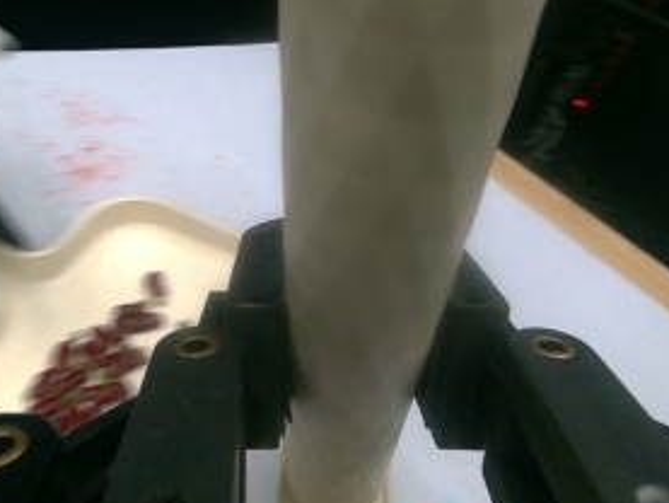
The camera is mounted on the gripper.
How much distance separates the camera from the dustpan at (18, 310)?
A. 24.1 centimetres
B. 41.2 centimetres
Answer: A
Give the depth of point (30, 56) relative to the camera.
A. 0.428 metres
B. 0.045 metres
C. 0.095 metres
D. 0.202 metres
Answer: A
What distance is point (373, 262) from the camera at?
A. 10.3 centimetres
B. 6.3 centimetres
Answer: B
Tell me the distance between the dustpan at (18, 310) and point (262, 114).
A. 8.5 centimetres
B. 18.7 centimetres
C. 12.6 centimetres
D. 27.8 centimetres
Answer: D
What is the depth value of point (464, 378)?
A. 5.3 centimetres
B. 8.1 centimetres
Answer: B
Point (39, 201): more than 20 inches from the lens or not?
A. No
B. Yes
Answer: A
